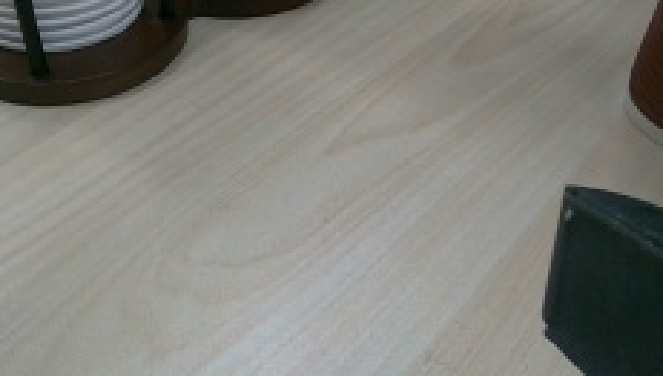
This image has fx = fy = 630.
What is the distance between the camera and the spot at (604,320) (inches)? Reply in plain English.

The estimated depth of the spot at (604,320) from the camera is 3.6 inches.

What is the distance between the camera and the spot at (515,144) (inches)? Reply in plain English.

The estimated depth of the spot at (515,144) from the camera is 9.8 inches.

What is the distance between the camera and the spot at (489,78) (inches)? Reply in plain English.

The estimated depth of the spot at (489,78) from the camera is 11.0 inches.

What is the distance between the camera and the spot at (408,288) (inches)? Reply in plain English.

The estimated depth of the spot at (408,288) from the camera is 7.7 inches.

What is the distance between the camera and the spot at (575,236) (inches)? Reply in plain English.

The estimated depth of the spot at (575,236) from the camera is 3.7 inches.

